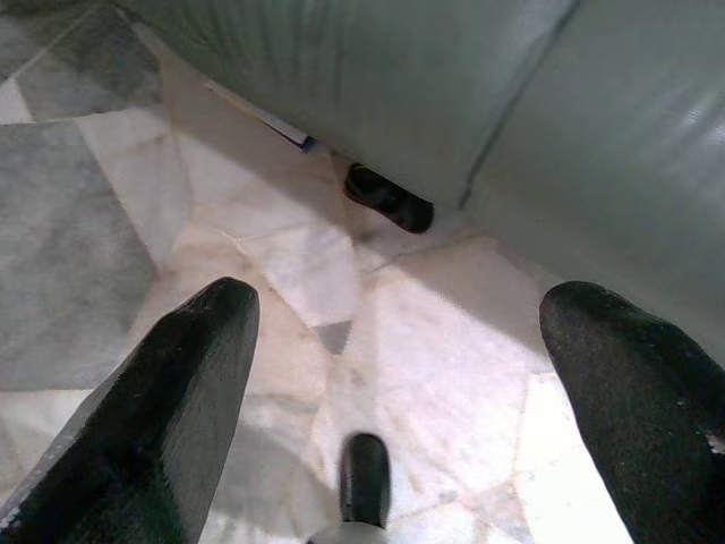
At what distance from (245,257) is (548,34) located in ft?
1.773

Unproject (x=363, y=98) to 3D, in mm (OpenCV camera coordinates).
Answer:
(-1, -142, 386)

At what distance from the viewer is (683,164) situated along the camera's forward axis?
0.298 m

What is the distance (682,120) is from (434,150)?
174 mm

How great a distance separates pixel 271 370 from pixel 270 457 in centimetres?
12.4

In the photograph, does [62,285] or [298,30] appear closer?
[298,30]

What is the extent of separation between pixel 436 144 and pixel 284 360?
17.05 inches

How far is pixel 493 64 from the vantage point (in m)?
0.320

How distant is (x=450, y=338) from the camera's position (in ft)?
2.270

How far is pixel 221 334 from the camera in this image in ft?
0.249

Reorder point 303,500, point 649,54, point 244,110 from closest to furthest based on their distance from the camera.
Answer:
point 649,54 → point 303,500 → point 244,110

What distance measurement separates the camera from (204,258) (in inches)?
28.72

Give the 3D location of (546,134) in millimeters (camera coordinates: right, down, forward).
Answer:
(130, -94, 326)

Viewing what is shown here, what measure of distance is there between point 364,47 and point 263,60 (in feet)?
0.377

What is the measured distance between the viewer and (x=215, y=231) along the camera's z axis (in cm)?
74.0

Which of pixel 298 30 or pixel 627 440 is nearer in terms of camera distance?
pixel 627 440

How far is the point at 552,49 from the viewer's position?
1.033ft

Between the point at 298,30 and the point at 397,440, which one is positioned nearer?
the point at 298,30

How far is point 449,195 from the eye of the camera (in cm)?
44.4

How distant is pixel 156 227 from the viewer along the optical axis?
745 mm

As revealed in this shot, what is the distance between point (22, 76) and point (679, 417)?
110.4 cm

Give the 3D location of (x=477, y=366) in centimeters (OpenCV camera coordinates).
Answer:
(16.9, 14.9, 68.1)

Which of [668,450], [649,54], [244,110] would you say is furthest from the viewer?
[244,110]
